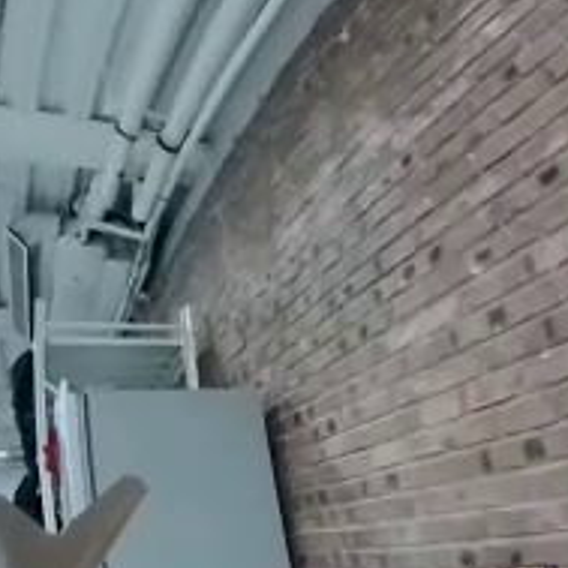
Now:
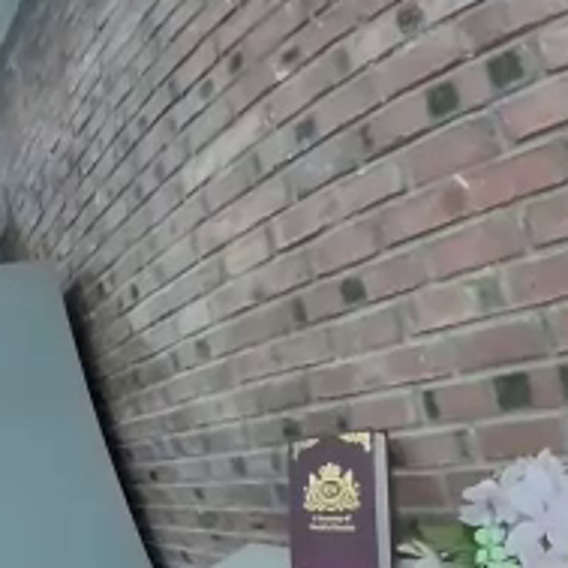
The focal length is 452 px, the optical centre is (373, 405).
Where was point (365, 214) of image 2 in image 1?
[547, 389]
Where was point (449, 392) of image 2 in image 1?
out of view
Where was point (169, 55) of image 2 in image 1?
[374, 238]
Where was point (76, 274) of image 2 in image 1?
[275, 401]
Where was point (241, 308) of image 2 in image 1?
[432, 452]
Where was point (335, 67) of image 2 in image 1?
[522, 268]
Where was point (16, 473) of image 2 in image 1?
[210, 565]
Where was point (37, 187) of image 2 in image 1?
[240, 323]
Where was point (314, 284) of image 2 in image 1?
[500, 440]
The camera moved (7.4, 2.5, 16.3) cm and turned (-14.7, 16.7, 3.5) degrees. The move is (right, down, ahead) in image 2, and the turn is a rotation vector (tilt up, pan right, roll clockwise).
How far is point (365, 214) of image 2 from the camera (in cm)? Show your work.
In image 1: (547, 389)
Lens distortion: too large to triangulate
Estimated depth ≈ 55.8 cm
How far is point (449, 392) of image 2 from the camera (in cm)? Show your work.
In image 1: out of view, so can't triangulate
Estimated depth ≈ 56.4 cm
